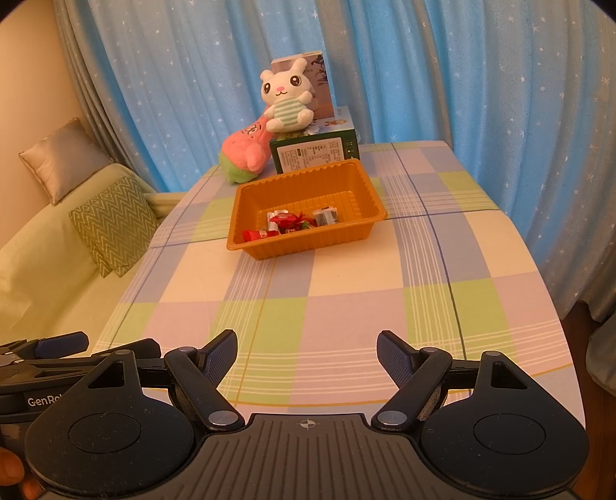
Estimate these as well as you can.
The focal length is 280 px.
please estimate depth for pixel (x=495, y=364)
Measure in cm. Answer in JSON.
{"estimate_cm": 7.4}

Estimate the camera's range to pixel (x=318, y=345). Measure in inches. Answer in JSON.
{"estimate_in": 15.0}

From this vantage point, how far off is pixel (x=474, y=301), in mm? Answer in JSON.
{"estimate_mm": 369}

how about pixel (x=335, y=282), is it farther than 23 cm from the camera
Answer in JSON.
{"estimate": true}

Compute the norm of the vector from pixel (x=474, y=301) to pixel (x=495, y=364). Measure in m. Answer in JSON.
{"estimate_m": 0.347}

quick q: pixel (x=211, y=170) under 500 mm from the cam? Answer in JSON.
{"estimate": false}

